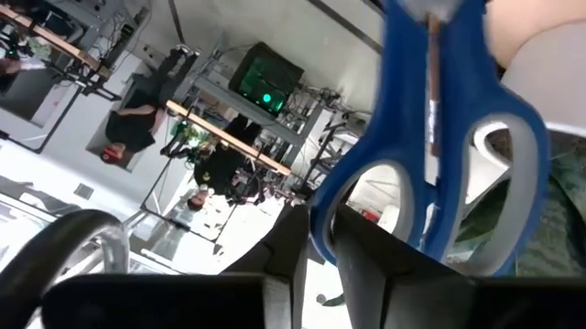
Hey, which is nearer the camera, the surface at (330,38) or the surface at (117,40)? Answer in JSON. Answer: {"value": "surface at (330,38)"}
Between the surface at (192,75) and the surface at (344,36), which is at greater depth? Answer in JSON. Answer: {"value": "surface at (192,75)"}
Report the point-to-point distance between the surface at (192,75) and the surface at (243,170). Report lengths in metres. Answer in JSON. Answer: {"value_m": 1.06}
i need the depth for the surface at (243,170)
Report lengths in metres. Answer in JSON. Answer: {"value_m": 3.16}
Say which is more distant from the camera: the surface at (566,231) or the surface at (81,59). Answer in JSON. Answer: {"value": "surface at (81,59)"}
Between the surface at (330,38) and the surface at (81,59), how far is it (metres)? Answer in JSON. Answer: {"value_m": 2.32}
